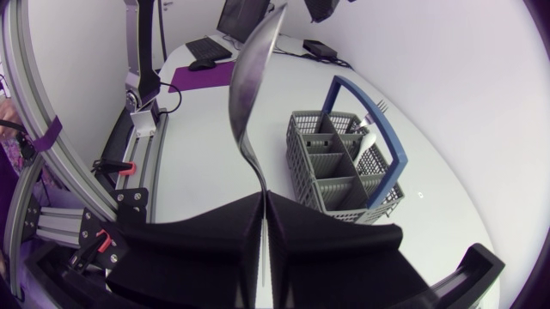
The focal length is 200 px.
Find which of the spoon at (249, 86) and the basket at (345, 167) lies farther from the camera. That would be the basket.
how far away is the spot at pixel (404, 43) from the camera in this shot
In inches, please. About 23.1 inches.
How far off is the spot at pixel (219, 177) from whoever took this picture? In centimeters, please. 39.5 centimeters, roughly.
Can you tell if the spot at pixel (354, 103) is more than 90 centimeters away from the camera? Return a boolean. false
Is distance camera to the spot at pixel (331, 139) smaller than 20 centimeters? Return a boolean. false
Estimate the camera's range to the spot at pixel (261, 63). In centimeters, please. About 6.3 centimeters.
